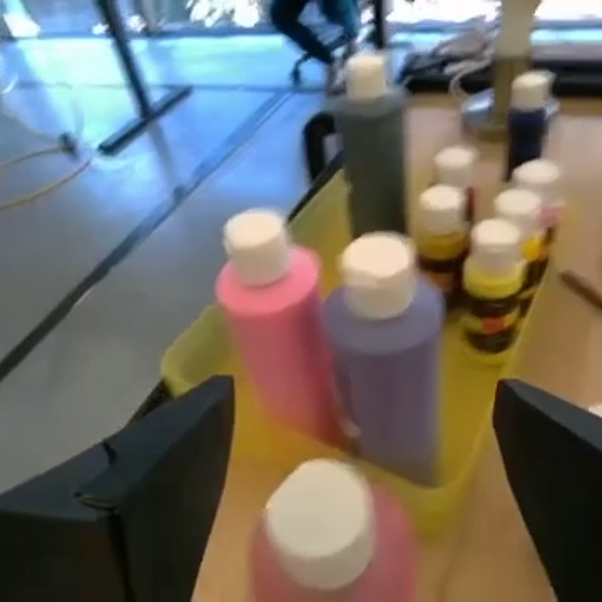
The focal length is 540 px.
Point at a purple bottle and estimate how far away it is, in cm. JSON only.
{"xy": [383, 311], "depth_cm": 20.9}
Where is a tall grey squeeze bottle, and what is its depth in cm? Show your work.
Pixel: (368, 109)
Opposite edges: (342, 145), (404, 141)
Apparent size = sqrt((404 - 342)^2 + (145 - 141)^2) = 62 px
True size ≈ 4.3 cm
Distance = focal length * true size / apparent size = 540 * 4.3 / 62 = 37.5 cm
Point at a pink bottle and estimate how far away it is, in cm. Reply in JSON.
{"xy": [268, 276], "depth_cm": 23.7}
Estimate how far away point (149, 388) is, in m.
1.50
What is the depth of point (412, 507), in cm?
26.2
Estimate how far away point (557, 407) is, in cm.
8.9
